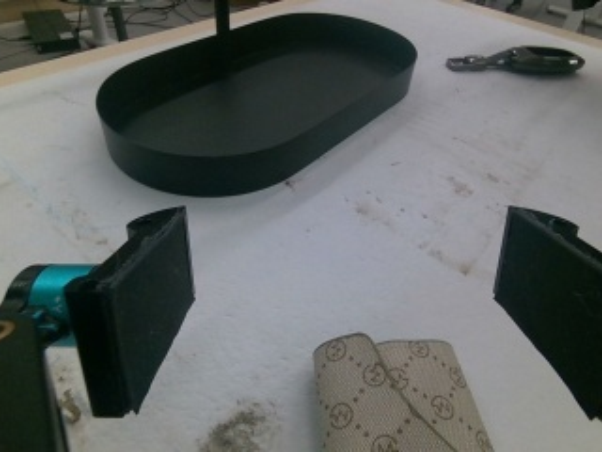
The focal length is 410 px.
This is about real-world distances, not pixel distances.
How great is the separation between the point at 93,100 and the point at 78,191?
11.9cm

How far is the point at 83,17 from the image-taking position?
2057mm

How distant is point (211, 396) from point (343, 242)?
0.110 metres

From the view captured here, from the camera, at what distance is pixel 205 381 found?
17.1 centimetres

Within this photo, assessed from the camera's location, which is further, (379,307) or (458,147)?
(458,147)

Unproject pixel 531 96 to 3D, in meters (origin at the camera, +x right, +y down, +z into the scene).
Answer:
(0.233, -0.130, 0.405)

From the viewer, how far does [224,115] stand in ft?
1.071

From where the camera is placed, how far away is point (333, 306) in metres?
0.203

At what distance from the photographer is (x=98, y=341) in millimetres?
69

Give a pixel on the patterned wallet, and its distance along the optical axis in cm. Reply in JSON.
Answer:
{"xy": [397, 396], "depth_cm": 14.1}

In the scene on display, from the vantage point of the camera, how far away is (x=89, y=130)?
29.9 cm

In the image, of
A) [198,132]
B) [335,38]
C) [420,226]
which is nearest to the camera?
[420,226]

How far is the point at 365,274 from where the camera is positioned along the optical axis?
219 millimetres

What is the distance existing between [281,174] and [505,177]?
16.4cm

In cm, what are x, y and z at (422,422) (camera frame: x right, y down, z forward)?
(4.0, 6.6, 13.5)

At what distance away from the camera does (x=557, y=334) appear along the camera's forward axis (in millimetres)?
80

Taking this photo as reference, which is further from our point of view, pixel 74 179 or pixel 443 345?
pixel 74 179

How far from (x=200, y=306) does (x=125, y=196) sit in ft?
0.317
